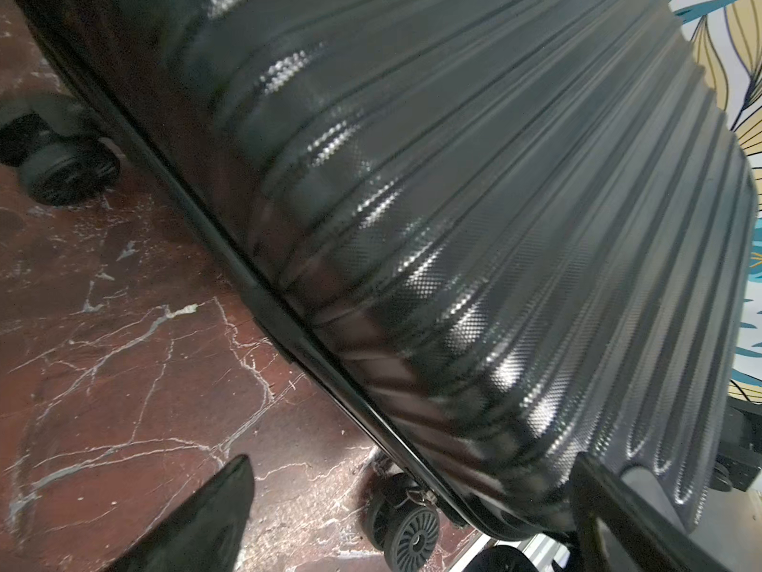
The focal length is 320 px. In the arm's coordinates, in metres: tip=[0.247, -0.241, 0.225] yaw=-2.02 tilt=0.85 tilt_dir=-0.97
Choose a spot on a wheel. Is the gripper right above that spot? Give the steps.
Wheel: at (67, 171)
Going straight down, the gripper lands at: (292, 403)
Offset right in the image ≈ -0.155 m
Offset up in the image ≈ 0.142 m
Image right, in the arm's axes = (cos(yaw), sin(yaw)) = (cos(-2.02), sin(-2.02)) = (-0.434, -0.901)
Image up, in the arm's axes = (-sin(yaw), cos(yaw)) = (0.901, -0.434)
Move = offset right × image right + offset up × image up = -0.155 × (-0.434, -0.901) + 0.142 × (0.901, -0.434) = (0.195, 0.078) m
New position = tip + move = (0.247, -0.241) + (0.195, 0.078) = (0.442, -0.163) m
Distance to move = √(0.195² + 0.078²) = 0.210 m
Lined up (within 0.02 m)? 0.210 ≥ 0.02, so no
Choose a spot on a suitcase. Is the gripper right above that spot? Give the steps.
Suitcase: at (461, 185)
Going straight down, the gripper lands at: (292, 403)
Offset right in the image ≈ 0.012 m
Offset up in the image ≈ 0.083 m
Image right, in the arm's axes = (cos(yaw), sin(yaw)) = (cos(-2.02), sin(-2.02)) = (-0.434, -0.901)
Image up, in the arm's axes = (-sin(yaw), cos(yaw)) = (0.901, -0.434)
Move = offset right × image right + offset up × image up = 0.012 × (-0.434, -0.901) + 0.083 × (0.901, -0.434) = (0.070, -0.047) m
New position = tip + move = (0.247, -0.241) + (0.070, -0.047) = (0.317, -0.288) m
Distance to move = √(0.070² + (-0.047)²) = 0.084 m
Lined up (within 0.02 m)? 0.084 ≥ 0.02, so no
